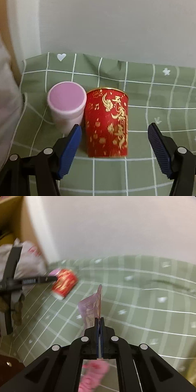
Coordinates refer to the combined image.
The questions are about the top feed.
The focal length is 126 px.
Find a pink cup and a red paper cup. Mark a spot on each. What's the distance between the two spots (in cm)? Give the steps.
Pink cup: pixel (66, 104), depth ≈ 14.0 cm
Red paper cup: pixel (107, 122), depth ≈ 14.4 cm
Offset in the image plane ≈ 5.2 cm
Depth offset = 14.4 - 14.0 = 0.4 cm
Straight-line distance = √(offset in the image plane² + depth offset²) = √(5.2² + 0.4²) = 5.2 cm
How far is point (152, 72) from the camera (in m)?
0.206
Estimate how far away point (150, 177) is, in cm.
16.1
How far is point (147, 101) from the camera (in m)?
0.230
